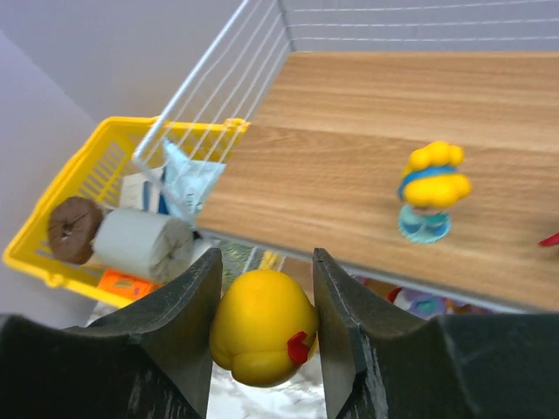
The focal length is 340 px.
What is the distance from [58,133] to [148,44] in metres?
0.30

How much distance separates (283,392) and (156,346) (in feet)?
1.79

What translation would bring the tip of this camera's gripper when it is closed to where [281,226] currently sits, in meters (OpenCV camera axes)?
(0.006, -0.010, 0.064)

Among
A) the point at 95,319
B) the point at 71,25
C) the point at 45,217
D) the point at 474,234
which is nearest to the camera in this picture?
the point at 474,234

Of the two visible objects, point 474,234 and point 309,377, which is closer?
point 474,234

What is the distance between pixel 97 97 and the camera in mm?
677

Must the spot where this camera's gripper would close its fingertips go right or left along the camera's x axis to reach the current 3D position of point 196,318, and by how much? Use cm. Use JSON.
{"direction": "left", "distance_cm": 1.9}

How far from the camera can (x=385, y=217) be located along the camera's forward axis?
19.7 centimetres

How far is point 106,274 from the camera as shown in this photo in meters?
0.58

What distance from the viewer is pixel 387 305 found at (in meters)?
0.08

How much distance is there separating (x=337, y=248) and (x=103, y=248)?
0.44 meters

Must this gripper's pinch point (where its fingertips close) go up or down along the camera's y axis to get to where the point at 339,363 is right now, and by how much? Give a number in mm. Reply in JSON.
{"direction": "down", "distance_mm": 19}

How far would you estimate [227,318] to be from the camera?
112 millimetres

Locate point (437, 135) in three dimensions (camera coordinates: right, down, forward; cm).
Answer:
(10.0, -4.9, 22.0)

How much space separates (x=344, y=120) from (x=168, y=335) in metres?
0.21

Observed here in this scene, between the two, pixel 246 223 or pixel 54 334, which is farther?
pixel 246 223

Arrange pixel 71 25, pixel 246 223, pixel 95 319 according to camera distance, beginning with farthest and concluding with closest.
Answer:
pixel 95 319, pixel 71 25, pixel 246 223

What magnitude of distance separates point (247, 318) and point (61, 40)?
0.67 meters

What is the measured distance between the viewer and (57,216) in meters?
0.57

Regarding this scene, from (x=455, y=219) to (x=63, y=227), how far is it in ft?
1.95

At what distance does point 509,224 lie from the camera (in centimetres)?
17.6

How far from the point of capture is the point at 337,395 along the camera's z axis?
8.9 centimetres

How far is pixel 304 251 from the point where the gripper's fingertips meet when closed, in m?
0.06

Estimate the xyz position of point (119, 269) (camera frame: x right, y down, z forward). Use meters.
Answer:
(-0.249, 0.089, 0.523)

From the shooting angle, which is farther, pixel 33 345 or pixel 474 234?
pixel 474 234

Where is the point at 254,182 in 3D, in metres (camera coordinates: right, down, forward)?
(-0.019, -0.020, 0.237)

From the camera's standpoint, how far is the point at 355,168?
0.730ft
